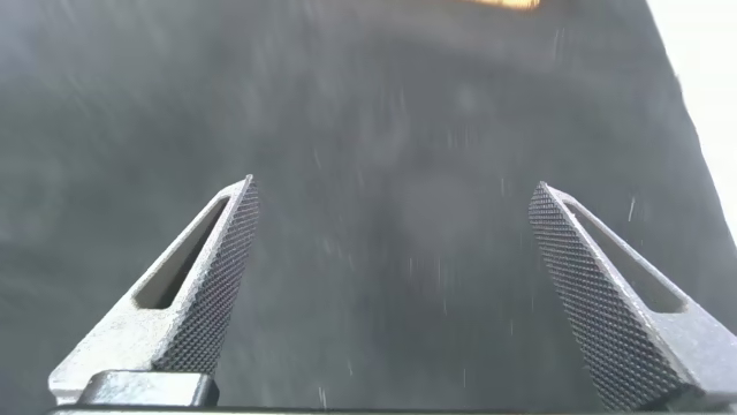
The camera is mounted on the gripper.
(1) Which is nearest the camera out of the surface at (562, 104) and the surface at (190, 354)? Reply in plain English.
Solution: Closer: the surface at (190, 354)
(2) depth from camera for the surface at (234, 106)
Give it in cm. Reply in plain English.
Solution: That's 26.1 cm.
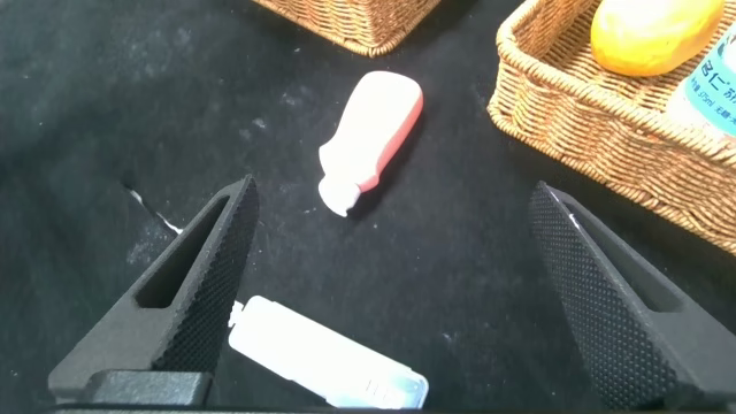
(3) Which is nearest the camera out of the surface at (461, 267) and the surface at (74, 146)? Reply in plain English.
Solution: Closer: the surface at (461, 267)
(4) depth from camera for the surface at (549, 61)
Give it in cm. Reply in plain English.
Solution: That's 29.1 cm.
